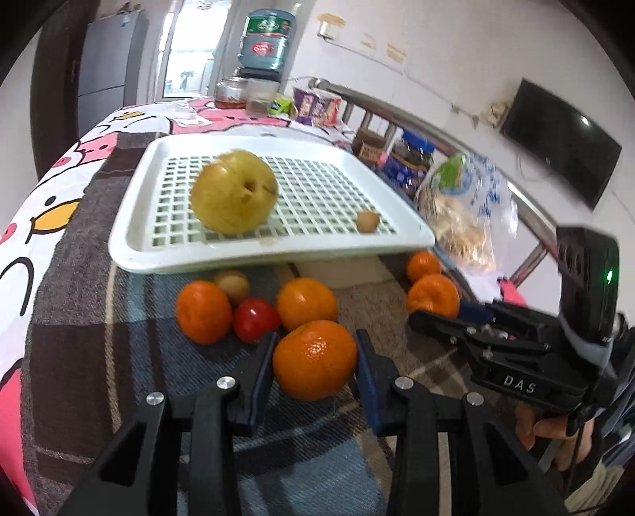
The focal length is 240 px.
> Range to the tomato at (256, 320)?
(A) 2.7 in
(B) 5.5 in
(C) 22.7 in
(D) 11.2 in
(B)
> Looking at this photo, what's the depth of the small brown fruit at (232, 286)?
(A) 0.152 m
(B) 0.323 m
(A)
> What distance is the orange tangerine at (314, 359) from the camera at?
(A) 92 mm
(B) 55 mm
(A)
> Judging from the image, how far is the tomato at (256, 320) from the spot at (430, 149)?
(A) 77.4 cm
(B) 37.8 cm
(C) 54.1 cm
(B)
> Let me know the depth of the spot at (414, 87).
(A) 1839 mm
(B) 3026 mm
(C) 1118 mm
(C)
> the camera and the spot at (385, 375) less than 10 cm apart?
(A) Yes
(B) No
(A)
